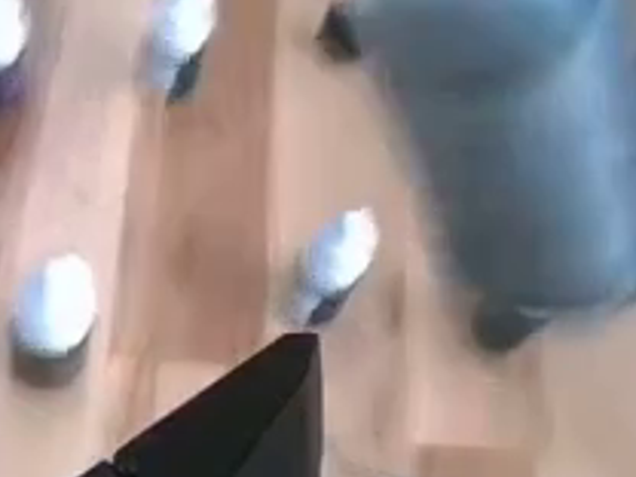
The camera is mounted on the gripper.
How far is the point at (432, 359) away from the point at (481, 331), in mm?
21

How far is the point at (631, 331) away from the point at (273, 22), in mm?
167

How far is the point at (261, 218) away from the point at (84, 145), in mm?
58

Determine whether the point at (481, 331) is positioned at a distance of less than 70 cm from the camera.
Yes

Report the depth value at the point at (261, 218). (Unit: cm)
31.8

